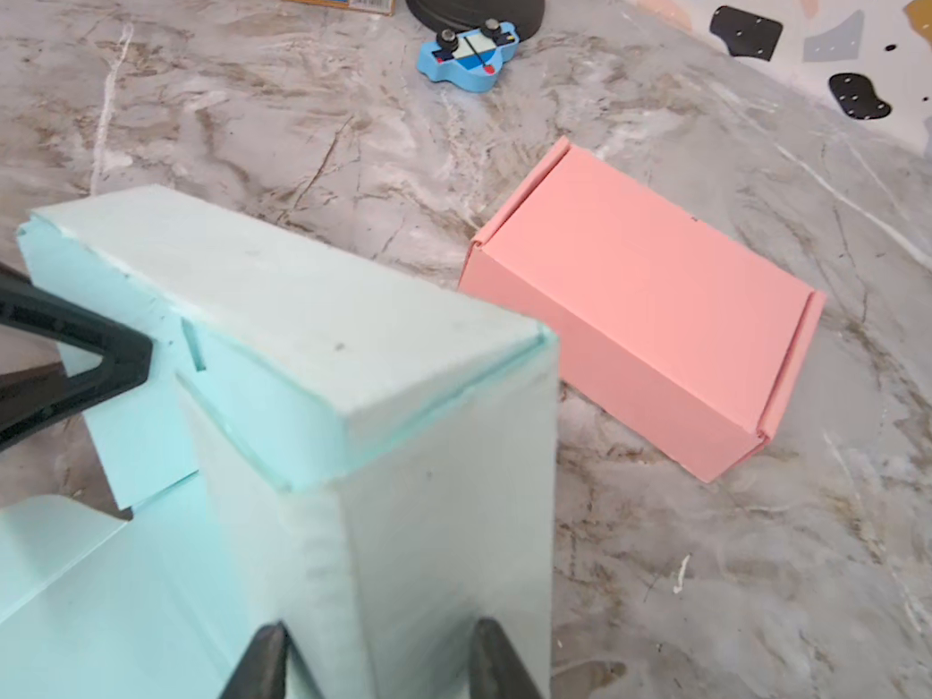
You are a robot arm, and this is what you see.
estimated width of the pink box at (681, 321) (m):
0.11
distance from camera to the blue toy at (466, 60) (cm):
42
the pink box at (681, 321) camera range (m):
0.28
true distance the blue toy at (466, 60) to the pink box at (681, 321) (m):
0.23
